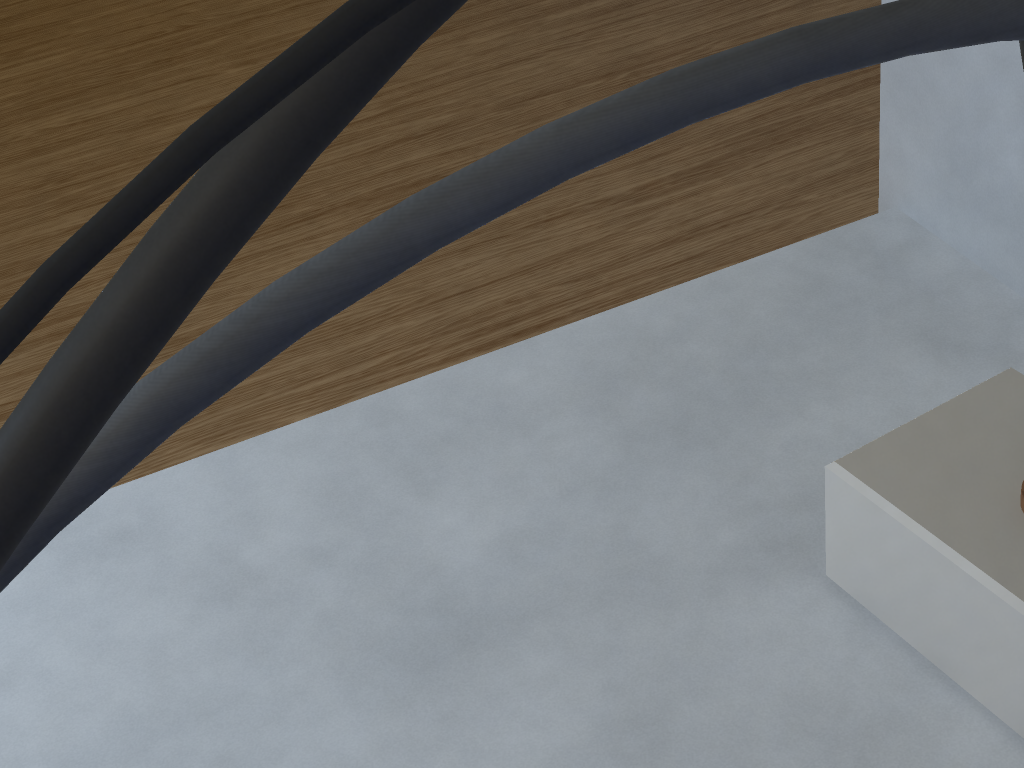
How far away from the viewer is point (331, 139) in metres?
0.218

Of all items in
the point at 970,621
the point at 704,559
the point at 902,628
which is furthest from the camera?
the point at 704,559

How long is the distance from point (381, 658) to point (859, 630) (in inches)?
5.68

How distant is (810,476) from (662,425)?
58mm

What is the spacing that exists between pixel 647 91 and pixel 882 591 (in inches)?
9.13

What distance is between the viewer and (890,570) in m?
0.443

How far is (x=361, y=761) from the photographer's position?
1.458ft

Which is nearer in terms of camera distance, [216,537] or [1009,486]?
[1009,486]

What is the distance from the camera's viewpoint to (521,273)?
1.907 meters

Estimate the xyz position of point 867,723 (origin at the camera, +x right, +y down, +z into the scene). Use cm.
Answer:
(9.9, 9.4, 43.2)

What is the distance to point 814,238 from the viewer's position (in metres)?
0.635

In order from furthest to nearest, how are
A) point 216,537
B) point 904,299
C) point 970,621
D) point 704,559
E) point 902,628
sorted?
point 904,299
point 216,537
point 704,559
point 902,628
point 970,621

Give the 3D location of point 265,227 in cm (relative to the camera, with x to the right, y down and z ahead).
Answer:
(-33.0, -21.0, 208.1)

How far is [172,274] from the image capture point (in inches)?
8.37

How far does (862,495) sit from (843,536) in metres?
0.023

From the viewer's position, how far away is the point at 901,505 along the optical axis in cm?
43.1

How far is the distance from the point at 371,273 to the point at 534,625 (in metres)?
0.244

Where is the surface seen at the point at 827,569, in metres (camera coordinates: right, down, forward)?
(0.096, 0.057, 0.475)

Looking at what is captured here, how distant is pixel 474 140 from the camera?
2204 millimetres

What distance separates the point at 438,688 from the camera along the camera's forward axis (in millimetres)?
463

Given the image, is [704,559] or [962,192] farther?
[962,192]

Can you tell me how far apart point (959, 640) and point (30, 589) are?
301mm
